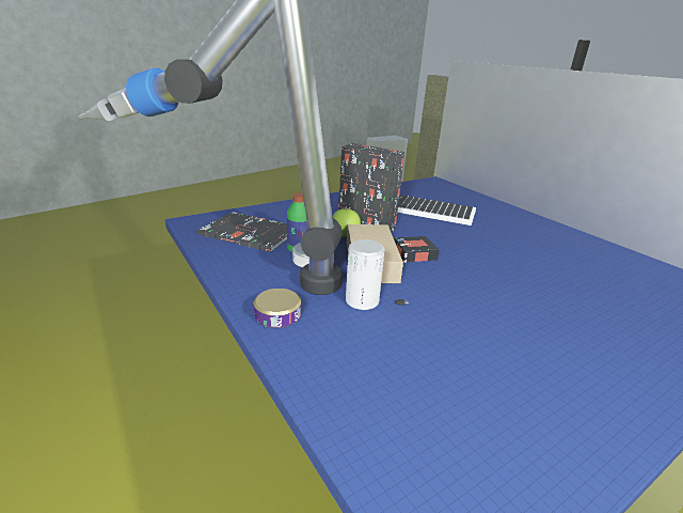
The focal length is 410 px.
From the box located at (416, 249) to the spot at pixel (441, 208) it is 34.2 centimeters.
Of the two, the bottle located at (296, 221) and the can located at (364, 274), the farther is the bottle.
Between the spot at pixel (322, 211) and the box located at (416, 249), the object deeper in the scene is the box located at (416, 249).
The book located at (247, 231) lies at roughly 104.9 centimeters from the camera.
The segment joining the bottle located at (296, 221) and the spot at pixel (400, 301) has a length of 31.3 centimeters.
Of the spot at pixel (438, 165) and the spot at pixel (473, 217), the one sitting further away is the spot at pixel (438, 165).
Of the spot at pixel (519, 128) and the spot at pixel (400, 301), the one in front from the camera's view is the spot at pixel (400, 301).
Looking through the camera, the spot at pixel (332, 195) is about 137.0 centimeters away.
